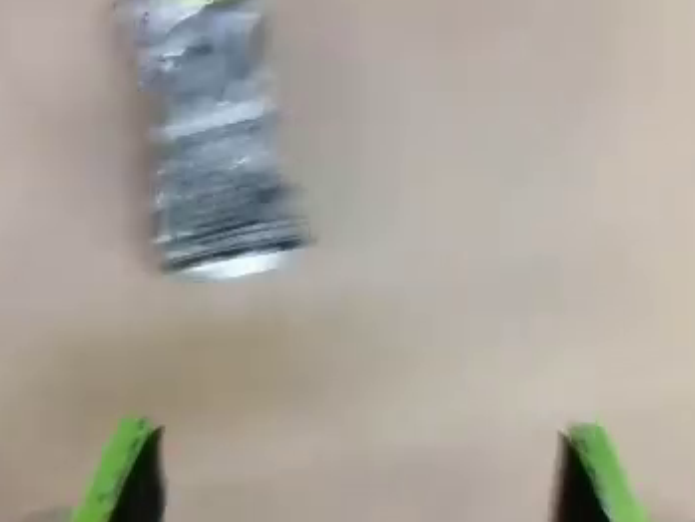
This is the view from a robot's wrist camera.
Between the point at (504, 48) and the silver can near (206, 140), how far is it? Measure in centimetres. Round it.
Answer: 15 centimetres
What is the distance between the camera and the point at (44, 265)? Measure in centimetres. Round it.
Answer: 26 centimetres
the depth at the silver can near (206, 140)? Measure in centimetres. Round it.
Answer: 24 centimetres
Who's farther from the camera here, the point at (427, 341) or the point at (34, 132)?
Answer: the point at (427, 341)
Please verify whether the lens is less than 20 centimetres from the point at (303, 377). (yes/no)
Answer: no
